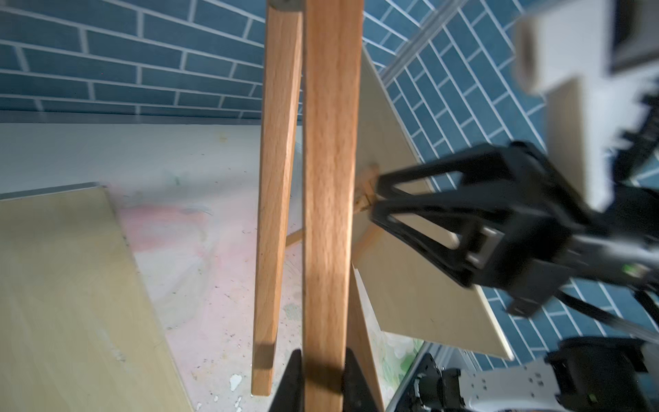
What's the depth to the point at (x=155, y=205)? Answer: 391 mm.
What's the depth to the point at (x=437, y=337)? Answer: 357 mm.
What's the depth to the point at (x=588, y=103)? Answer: 90 mm.
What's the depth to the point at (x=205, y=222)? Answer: 428 mm.
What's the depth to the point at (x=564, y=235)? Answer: 109 mm.
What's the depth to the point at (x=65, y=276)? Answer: 288 mm.
